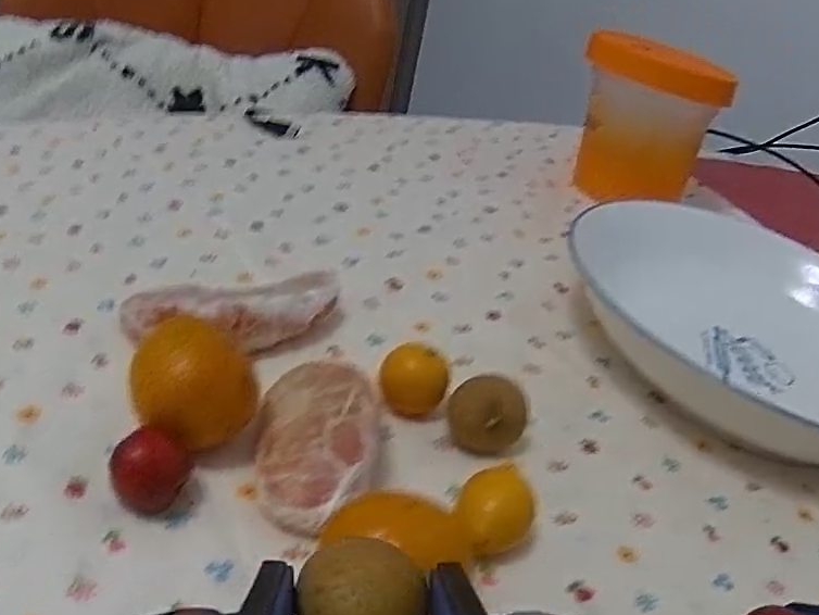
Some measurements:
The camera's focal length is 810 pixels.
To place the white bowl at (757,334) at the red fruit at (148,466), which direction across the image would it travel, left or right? left
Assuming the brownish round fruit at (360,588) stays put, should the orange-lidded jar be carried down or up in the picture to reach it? down
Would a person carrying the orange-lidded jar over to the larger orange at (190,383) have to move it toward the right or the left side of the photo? left
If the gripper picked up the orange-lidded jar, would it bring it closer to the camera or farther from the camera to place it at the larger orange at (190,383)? closer
